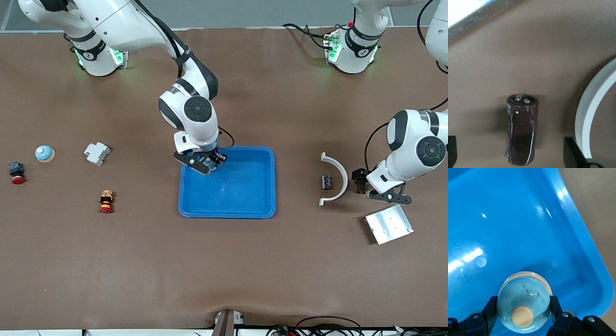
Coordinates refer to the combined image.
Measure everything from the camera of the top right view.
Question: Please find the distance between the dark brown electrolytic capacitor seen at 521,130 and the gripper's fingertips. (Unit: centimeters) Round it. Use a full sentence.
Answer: The gap from the gripper tips to the dark brown electrolytic capacitor seen at 521,130 is around 2 centimeters.

